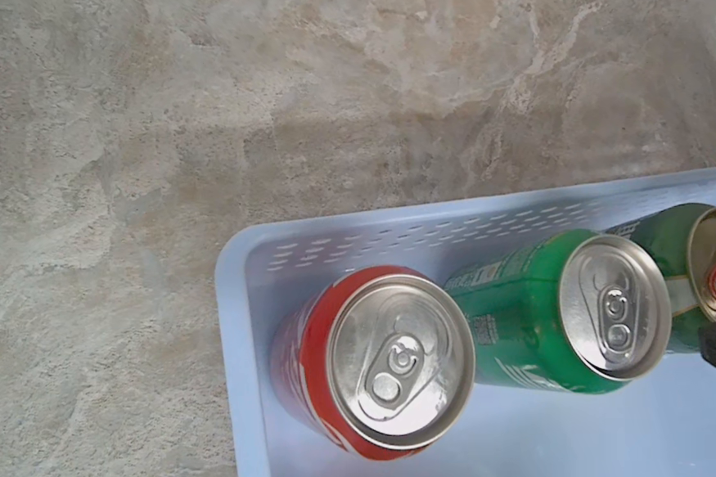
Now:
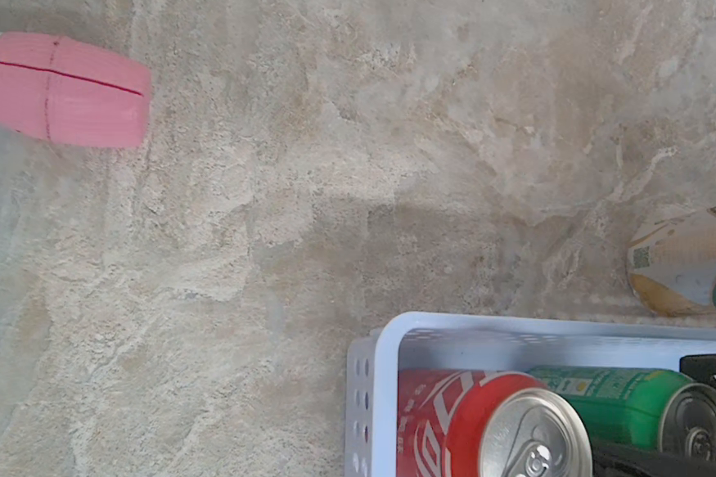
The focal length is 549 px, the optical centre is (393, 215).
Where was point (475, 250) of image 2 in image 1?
[379, 157]
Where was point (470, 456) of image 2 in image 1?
[318, 366]
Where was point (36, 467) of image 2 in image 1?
out of view
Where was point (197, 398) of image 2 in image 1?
[76, 374]
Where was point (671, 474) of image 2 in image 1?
moved
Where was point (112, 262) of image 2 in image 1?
out of view
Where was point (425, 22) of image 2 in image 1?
out of view
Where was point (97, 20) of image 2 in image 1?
out of view
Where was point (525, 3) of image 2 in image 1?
out of view
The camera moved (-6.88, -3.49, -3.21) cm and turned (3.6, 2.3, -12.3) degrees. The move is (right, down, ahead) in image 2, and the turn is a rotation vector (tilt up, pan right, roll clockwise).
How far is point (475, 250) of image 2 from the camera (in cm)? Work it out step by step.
In image 1: (379, 157)
Lens distortion: small
Without the rotation = (379, 157) rotated by (-3.6, -2.3, 12.3) degrees = (366, 187)
Disparity in x = 366 - 475 = -109 px
Pixels from centre = 366 - 393 = -27 px
Depth = (focal length · move right - pixels from centre · move ahead) / disparity = (549 · (-6.88) - (-27) · (-3.21)) / (-109) = (-3777.12 - 86.67) / (-109) = -3863.79 / (-109) = 35.4 cm
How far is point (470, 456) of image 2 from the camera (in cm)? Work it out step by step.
In image 1: (318, 366)
Lens distortion: small, but non-square pixels can throw off triangulation
Depth ≈ 20.3 cm
